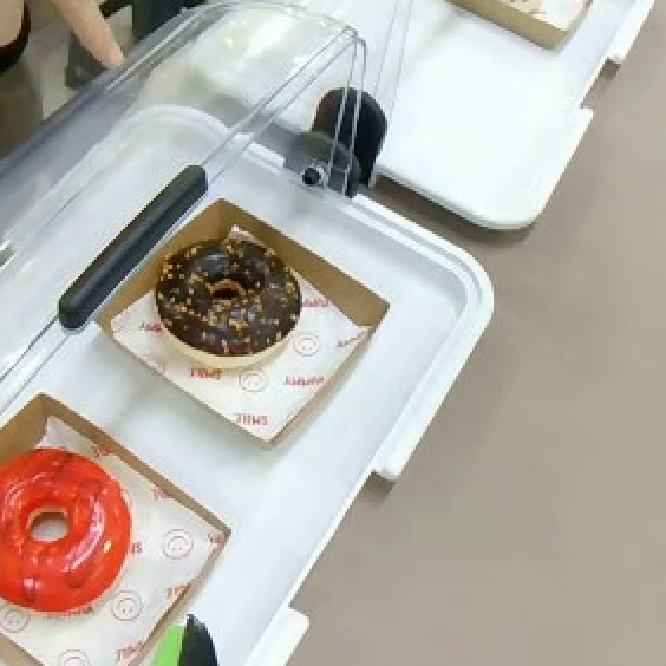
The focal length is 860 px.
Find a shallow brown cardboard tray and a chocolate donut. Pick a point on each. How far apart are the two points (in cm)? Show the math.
Shallow brown cardboard tray: at (22, 433), depth ≈ 47.0 cm
Chocolate donut: at (225, 291), depth ≈ 52.9 cm
Gap in the image plane ≈ 14.1 cm
Depth gap = 52.9 − 47.0 = 5.9 cm
Total distance = √(gap in the image plane² + depth gap²) = √(14.1² + 5.9²) = 15.3 cm
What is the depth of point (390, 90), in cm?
67.7
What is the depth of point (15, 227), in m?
0.375
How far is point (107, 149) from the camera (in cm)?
40.0
